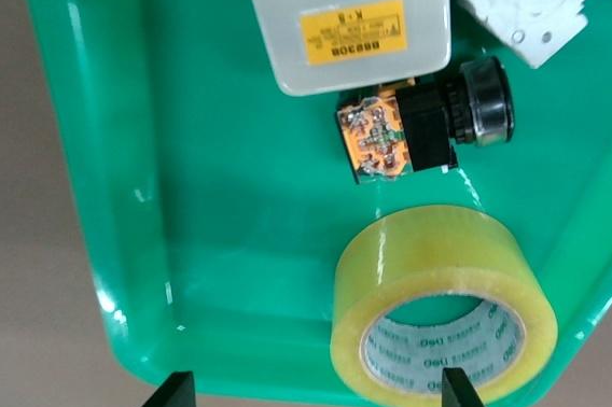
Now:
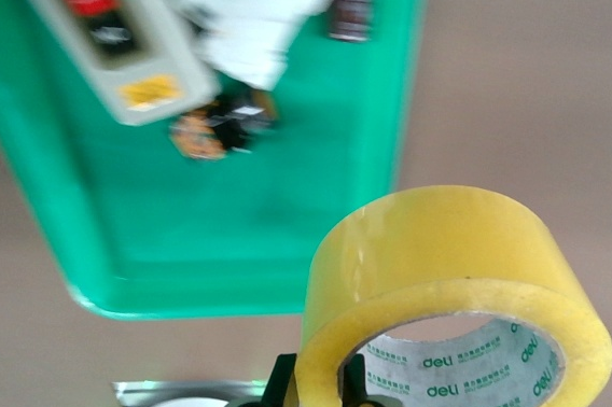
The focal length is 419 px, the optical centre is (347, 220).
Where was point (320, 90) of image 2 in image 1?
[581, 90]
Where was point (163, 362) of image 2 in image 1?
out of view
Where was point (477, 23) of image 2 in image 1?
out of view
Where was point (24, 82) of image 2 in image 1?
[115, 0]
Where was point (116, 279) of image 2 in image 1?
[175, 328]
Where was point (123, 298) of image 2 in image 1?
[179, 358]
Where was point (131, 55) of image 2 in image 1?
out of view
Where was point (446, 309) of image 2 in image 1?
moved
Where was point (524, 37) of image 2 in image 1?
out of view
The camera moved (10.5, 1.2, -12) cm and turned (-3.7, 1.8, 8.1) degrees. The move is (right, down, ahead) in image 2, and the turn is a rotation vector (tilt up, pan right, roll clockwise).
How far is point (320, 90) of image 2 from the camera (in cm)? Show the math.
In image 1: (581, 90)
Lens distortion: small
With the camera's turn undone = (581, 90) rotated by (3.7, -1.8, -8.1) degrees = (547, 31)
Disparity in x = 547 − 320 = 227 px
Pixels from centre = 547 − 347 = 200 px
Depth = (focal length × move right − pixels from centre × move ahead) ÷ disparity = (419 × 10.5 − 200 × (-12)) ÷ 227 = (4399.5 − (-2400)) ÷ 227 = 6799.5 ÷ 227 = 30.0 cm
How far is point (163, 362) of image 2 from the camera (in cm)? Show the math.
In image 1: out of view, so can't triangulate
Depth by eye ≈ 47.9 cm
